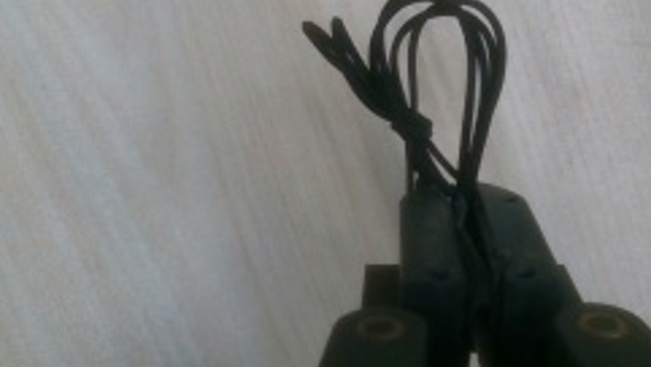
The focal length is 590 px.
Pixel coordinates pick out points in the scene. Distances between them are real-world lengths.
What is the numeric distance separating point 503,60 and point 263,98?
2.14 inches

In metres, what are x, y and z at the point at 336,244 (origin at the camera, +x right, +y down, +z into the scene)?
(0.003, 0.014, 0.140)

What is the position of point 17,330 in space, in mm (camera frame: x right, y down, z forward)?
(-74, 36, 153)

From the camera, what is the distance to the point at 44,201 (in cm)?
14.7

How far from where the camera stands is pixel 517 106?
0.427 ft

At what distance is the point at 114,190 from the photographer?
5.71 inches

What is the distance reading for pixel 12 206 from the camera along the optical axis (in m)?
0.148

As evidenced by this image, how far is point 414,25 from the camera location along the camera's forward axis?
4.65 inches

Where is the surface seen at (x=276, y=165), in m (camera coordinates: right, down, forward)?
(-0.011, -0.004, 0.139)

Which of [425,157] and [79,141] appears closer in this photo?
[425,157]

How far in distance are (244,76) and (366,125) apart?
3.0 cm

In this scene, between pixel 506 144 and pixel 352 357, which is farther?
pixel 506 144

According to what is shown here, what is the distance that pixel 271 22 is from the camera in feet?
0.442

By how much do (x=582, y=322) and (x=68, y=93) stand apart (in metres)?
0.122

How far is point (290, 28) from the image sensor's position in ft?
0.440

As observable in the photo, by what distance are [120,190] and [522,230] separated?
0.099m

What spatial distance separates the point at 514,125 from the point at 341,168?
41 mm

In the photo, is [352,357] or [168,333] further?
[168,333]

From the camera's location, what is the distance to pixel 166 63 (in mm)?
139

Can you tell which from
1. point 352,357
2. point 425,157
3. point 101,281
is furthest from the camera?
point 101,281

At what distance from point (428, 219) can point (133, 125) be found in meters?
0.082

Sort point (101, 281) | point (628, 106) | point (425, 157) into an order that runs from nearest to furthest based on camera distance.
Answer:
point (425, 157)
point (628, 106)
point (101, 281)

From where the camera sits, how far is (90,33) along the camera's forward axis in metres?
0.140
